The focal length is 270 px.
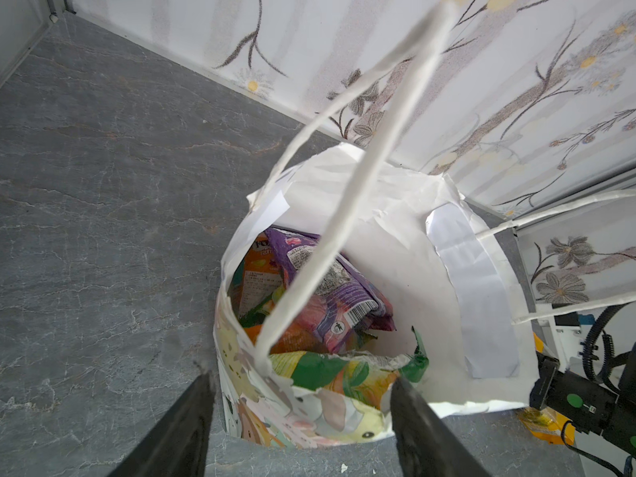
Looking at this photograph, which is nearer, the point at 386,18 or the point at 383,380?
the point at 383,380

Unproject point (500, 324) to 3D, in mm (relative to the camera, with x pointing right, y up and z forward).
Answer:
(144, -64, 222)

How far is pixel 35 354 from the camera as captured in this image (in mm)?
246

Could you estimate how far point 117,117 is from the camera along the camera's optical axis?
36.3 centimetres

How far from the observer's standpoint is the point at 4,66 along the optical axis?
32.9cm

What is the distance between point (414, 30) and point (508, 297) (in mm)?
417

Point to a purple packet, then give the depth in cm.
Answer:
[329, 284], 24.0 cm

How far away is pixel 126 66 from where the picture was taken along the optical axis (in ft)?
1.303

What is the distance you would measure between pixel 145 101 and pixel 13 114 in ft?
0.492

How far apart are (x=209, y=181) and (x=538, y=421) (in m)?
0.707

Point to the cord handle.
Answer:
(329, 243)

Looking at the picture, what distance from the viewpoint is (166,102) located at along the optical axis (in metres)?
0.410

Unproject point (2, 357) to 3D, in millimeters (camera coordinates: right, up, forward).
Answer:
(-298, -105, 234)

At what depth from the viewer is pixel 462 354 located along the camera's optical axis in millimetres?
237

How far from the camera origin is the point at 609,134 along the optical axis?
625mm

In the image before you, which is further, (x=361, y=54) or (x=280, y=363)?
(x=361, y=54)

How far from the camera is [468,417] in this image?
48.9 centimetres

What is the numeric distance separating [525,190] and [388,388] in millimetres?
851

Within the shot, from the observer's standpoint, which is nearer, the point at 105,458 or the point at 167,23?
the point at 105,458
